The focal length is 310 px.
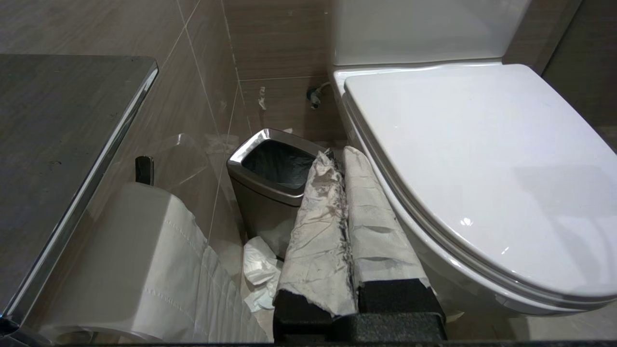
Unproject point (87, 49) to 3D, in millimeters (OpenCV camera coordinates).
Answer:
(-205, -118, 289)

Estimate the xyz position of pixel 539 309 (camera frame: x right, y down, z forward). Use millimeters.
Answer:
(271, 157, 378)

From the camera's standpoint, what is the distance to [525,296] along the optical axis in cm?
37.7

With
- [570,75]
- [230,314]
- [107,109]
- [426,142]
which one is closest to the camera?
[107,109]

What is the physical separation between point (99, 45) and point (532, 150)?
596 millimetres

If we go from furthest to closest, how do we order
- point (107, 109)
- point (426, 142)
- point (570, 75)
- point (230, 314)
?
1. point (570, 75)
2. point (426, 142)
3. point (230, 314)
4. point (107, 109)

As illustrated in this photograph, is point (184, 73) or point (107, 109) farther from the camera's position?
point (184, 73)

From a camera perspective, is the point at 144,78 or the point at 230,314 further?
the point at 230,314

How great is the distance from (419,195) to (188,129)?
373 mm

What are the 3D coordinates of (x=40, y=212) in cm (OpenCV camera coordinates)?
(-10.3, 1.3, 12.0)

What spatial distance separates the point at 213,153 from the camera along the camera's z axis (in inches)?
25.85

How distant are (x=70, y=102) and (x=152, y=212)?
3.67 inches

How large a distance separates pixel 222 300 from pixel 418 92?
52.2 cm

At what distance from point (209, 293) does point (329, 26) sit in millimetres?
625

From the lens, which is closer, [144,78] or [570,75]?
[144,78]

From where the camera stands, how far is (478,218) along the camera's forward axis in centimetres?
41.8

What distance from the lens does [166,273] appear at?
22.1 centimetres

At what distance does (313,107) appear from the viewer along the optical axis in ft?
3.47

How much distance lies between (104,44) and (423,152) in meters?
0.44

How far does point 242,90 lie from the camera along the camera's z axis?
1.08 m

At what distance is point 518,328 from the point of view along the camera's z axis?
0.69 m

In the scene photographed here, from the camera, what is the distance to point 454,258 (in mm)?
410

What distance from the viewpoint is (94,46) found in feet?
0.98
